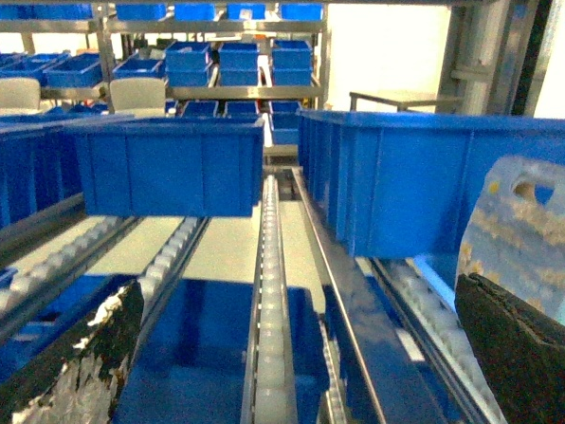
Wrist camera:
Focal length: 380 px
How far ahead of the fingertips is the large blue bin at <395, 179>, measured along the gripper's pointing direction? (Unit: m) Answer in a sentence.
Answer:
The large blue bin at <395, 179> is 0.309 meters ahead.
How far should the hand move laterally to line up with the large blue bin at <395, 179>? (Unit: m) Tell me briefly.
Answer:
Maybe 0.134 meters to the right.
